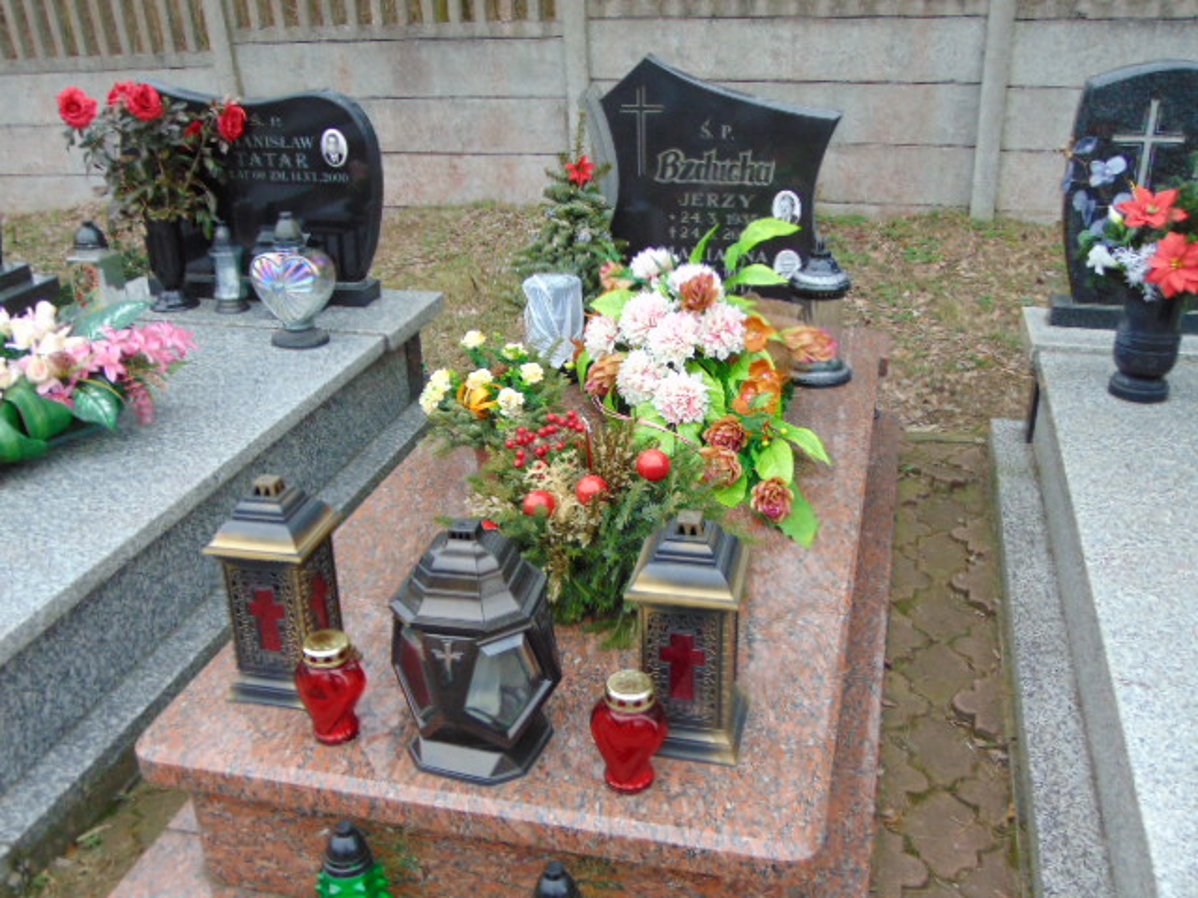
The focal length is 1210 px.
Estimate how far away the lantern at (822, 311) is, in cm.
277.8
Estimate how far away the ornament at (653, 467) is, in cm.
183.8
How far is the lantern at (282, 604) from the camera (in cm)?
170.7
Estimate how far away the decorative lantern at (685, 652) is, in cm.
158.5
